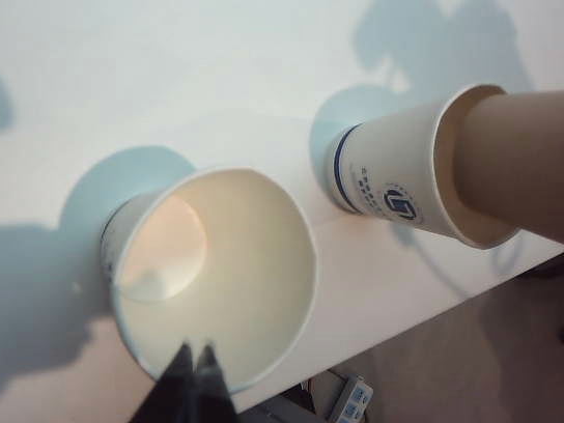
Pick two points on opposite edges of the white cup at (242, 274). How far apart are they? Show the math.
Physical size ≈ 7.3 cm
Opposite edges: (114, 308), (316, 256)
Apparent size = sqrt((316 - 114)^2 + (308 - 256)^2) = 209 px
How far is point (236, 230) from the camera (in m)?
0.217
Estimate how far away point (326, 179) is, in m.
0.277
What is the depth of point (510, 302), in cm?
162.1
